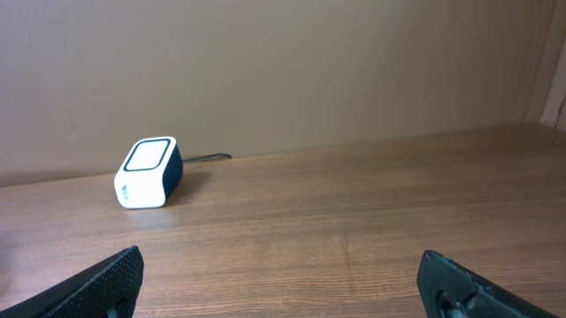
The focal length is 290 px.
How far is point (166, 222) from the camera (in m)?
0.45
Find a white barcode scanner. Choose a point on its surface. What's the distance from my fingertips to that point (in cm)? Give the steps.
Where the fingertips would meet: at (279, 263), depth ≈ 9.5 cm
White barcode scanner: at (150, 172), depth ≈ 48.1 cm
Forward = object depth - fingertip depth = 48.1 - 9.5 = 38.6 cm
Right of the fingertips ≈ -21.8 cm
Down from the fingertips ≈ -1.0 cm
Distance = √(forward² + right² + down²) = √(38.6² + (-21.8)² + (-1.0)²) = 44.3 cm
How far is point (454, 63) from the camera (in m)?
0.56
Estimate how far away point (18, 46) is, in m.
0.55
